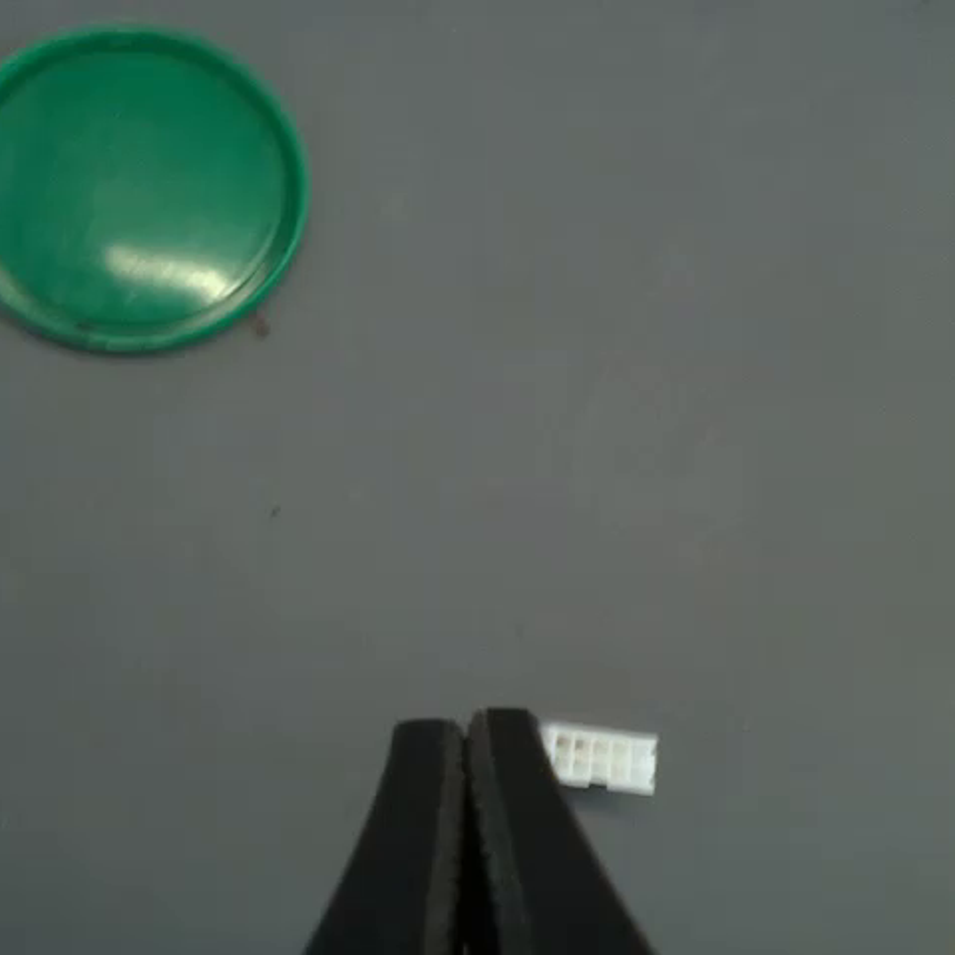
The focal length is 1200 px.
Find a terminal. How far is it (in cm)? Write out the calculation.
Location: (597, 757)
Endpoints: (594, 786), (600, 729)
Size in the image = sqrt((600 - 594)^2 + (786 - 729)^2) = 57 px
Physical size ≈ 1.3 cm
Depth = focal length * physical size / size in the image = 1200 * 1.3 / 57 = 27.4 cm
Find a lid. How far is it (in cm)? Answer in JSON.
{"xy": [126, 184], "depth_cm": 30.5}
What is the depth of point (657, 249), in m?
0.32
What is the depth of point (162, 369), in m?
0.30
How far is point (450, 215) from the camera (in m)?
0.32
